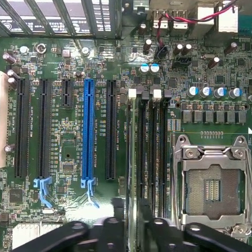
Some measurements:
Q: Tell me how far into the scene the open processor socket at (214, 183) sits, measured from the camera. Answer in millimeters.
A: About 194 mm
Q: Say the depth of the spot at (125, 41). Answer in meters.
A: About 0.201 m
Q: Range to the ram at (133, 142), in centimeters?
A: About 19.3 cm
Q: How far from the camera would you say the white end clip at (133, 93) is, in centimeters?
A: About 17.9 cm
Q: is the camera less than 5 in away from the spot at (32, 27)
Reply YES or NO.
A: NO
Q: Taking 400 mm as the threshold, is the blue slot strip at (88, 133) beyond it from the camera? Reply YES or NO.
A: NO
